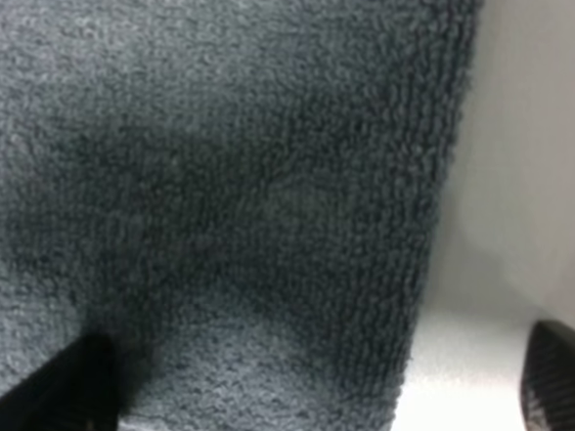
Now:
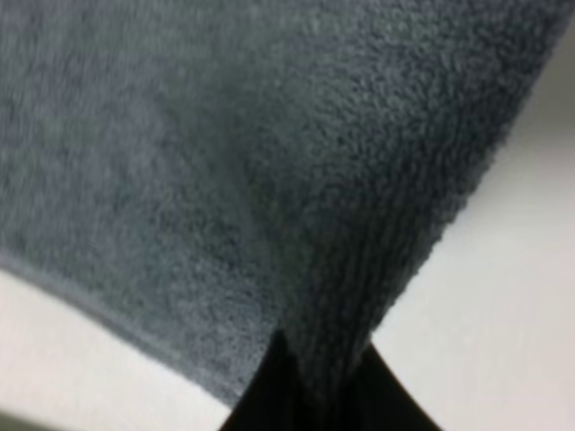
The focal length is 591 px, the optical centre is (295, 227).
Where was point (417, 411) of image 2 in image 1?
on the gripper
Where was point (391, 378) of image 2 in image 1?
on the gripper
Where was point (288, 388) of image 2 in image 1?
on the gripper
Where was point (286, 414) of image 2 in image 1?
on the gripper
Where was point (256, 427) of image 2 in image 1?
on the gripper
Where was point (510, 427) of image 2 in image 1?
out of view
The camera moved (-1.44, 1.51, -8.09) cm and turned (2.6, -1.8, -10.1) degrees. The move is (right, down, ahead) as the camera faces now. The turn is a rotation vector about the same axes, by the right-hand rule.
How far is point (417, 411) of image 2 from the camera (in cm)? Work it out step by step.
Same point in image 1: it moves with the camera, so can't triangulate
Depth ≈ 9.1 cm
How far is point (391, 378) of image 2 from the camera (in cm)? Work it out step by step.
Same point in image 1: it moves with the camera, so can't triangulate
Depth ≈ 9.9 cm
